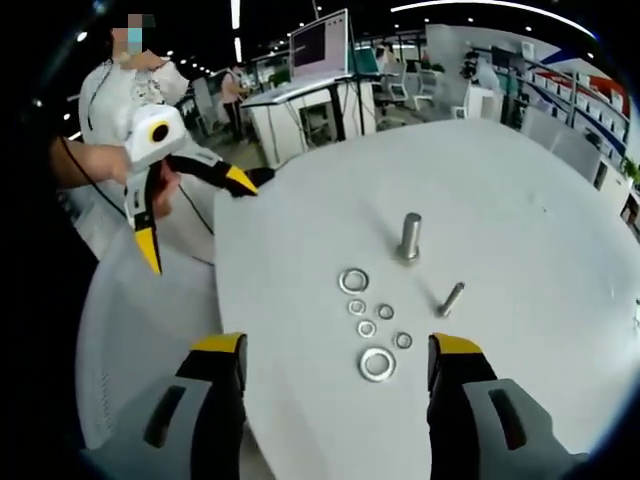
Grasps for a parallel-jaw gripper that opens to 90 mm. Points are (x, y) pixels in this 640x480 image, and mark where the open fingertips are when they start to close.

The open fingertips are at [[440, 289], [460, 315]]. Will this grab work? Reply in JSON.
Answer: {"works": true}

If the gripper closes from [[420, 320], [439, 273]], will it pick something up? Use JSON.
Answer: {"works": false, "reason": "slips"}

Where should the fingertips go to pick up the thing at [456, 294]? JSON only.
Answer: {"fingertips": [[438, 289], [460, 317]]}

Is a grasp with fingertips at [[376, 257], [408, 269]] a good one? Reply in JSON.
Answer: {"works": false, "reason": "misses"}

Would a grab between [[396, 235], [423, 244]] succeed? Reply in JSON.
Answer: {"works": true}

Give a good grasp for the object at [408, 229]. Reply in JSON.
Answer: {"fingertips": [[392, 235], [427, 242]]}

